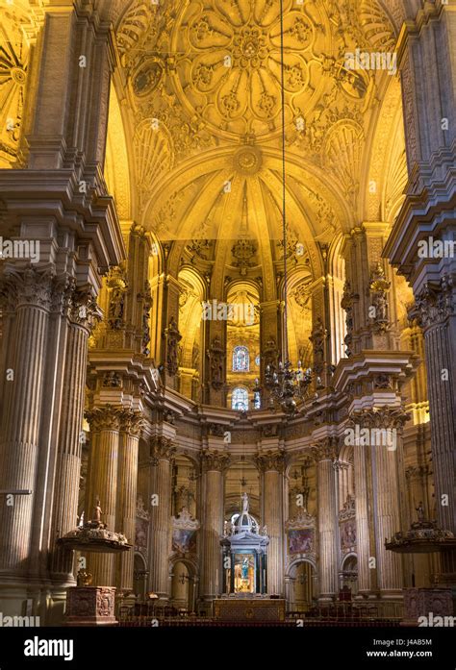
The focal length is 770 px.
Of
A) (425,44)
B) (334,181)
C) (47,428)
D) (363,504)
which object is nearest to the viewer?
(47,428)

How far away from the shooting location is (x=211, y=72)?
29625 millimetres

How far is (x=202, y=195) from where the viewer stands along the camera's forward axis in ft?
108

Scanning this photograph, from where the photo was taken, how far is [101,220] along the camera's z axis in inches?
720

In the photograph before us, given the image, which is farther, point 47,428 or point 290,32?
point 290,32

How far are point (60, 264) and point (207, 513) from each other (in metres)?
16.2

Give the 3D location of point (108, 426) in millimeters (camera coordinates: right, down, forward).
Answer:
(-3959, 3021, 25469)

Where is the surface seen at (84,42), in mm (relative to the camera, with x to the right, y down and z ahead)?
(-3675, -7472, 19688)

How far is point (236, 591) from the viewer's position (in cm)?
2914

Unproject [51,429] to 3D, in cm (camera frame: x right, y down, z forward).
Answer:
(-372, 199, 1625)

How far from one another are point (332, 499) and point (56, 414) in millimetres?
14969

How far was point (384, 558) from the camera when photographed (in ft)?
79.7

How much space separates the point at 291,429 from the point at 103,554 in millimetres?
11070

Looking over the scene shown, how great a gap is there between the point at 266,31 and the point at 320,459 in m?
16.2

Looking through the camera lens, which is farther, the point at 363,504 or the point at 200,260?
the point at 200,260

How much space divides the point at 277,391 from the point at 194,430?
39.9 ft

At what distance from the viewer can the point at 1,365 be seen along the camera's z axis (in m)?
16.4

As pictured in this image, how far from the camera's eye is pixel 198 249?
3453cm

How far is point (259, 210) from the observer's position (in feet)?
111

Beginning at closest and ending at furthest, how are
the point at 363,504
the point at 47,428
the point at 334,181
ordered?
the point at 47,428
the point at 363,504
the point at 334,181

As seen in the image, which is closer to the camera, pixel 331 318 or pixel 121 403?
pixel 121 403

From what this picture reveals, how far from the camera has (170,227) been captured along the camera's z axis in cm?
3234

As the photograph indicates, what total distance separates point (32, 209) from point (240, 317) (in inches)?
871
